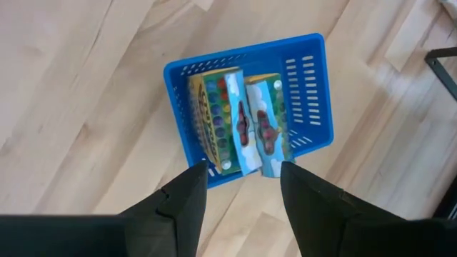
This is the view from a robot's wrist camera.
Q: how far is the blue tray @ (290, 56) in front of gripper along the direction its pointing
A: 0.170 m forward.
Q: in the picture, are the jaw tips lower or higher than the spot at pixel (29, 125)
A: The jaw tips are lower in the picture.
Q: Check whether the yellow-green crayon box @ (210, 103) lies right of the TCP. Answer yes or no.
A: no
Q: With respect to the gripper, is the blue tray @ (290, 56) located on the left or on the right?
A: For the blue tray @ (290, 56), it's right.
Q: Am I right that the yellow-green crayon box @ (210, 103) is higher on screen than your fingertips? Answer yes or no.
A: Yes.
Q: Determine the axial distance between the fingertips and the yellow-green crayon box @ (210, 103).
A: That'd be 0.054 m.
